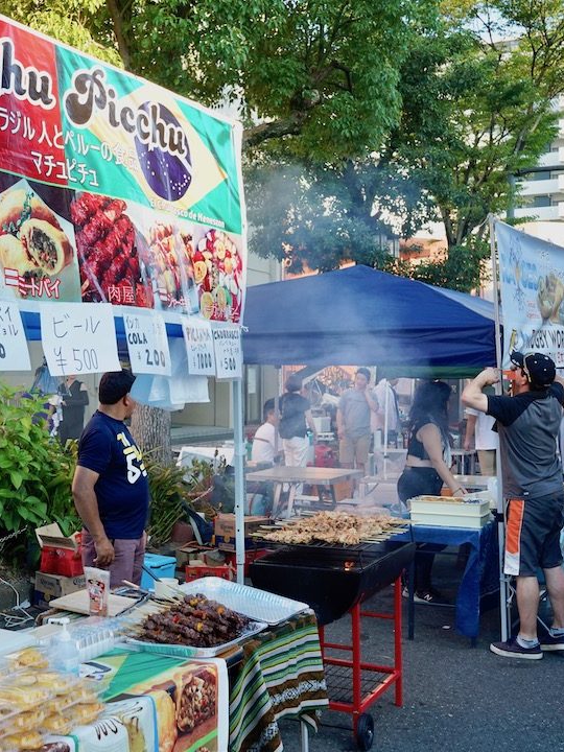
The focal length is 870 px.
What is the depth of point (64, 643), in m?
3.238
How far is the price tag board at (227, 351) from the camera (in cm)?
530.9
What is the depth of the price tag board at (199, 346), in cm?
496.1
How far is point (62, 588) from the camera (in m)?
6.102
